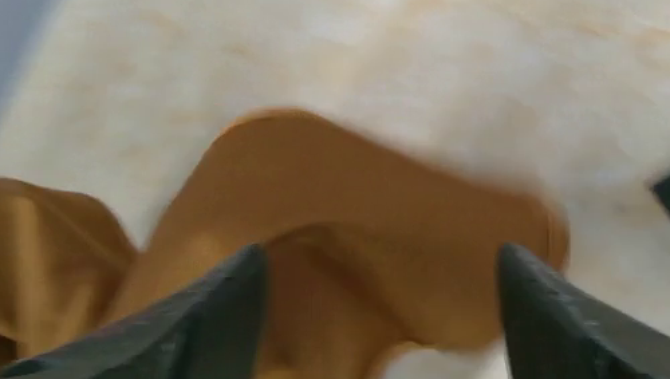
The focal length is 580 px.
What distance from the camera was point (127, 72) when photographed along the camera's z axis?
1.796ft

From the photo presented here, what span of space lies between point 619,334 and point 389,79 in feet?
1.079

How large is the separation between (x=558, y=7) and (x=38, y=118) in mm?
513

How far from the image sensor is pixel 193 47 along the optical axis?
506mm

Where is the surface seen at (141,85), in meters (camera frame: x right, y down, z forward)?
(-0.171, -0.094, 0.536)

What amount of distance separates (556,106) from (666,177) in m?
0.074

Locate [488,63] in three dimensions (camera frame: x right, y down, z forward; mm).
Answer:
(98, -81, 361)

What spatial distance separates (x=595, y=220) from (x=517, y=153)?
61mm

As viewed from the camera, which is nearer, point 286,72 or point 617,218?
point 617,218

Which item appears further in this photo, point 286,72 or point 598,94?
point 286,72

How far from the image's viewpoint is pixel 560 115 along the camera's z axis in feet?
1.090

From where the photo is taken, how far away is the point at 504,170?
347 mm

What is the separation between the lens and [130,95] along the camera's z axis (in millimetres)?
542

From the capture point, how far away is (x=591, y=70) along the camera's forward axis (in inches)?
12.81

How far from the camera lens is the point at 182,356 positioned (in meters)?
0.092

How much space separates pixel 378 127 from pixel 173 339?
321 mm

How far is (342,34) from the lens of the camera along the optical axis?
16.73 inches

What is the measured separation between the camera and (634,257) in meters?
0.302

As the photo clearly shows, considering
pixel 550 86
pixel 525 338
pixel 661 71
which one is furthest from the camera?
pixel 550 86

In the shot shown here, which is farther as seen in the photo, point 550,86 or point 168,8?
point 168,8

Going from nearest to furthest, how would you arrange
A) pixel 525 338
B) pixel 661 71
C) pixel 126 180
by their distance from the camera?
pixel 525 338
pixel 661 71
pixel 126 180

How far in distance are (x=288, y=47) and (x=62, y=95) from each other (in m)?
0.274

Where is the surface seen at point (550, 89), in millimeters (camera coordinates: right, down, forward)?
(130, -61, 337)
